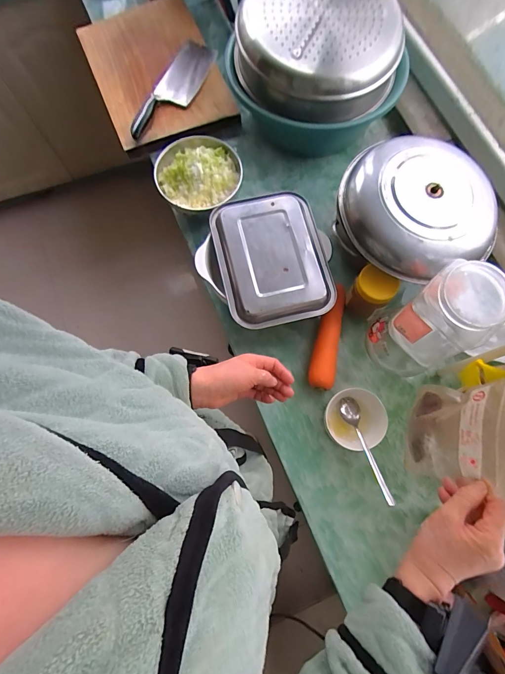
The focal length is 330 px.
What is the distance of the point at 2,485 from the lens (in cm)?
13.3

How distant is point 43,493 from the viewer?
14.2cm

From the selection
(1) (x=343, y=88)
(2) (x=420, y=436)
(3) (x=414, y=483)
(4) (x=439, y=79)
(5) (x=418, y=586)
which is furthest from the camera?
(4) (x=439, y=79)

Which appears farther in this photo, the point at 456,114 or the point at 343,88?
the point at 456,114

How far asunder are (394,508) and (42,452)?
1.931 ft

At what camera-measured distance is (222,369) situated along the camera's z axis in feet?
1.458

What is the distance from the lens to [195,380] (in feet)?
1.404

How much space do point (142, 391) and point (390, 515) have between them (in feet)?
1.683

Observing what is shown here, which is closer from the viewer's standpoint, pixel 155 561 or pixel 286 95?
pixel 155 561

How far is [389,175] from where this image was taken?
54.7 centimetres

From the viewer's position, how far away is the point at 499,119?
2.187 feet

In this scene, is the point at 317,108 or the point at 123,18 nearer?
the point at 317,108

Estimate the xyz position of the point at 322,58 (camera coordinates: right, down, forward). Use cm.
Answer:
(13.3, -50.3, 64.7)

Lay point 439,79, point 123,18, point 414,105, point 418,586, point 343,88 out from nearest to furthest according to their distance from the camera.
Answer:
point 418,586 < point 343,88 < point 439,79 < point 414,105 < point 123,18

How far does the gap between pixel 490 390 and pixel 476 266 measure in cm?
15.2

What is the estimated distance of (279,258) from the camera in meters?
0.612

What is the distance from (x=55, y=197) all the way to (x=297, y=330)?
1.594 metres

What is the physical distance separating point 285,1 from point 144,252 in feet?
4.680

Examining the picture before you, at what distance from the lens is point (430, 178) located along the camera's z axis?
539 mm

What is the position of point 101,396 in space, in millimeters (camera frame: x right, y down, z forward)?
(-105, 44, 236)

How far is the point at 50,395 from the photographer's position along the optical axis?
21.1cm

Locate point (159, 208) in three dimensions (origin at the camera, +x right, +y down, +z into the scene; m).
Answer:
(-0.470, -0.639, 1.796)

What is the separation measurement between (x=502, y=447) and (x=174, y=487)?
34.6cm
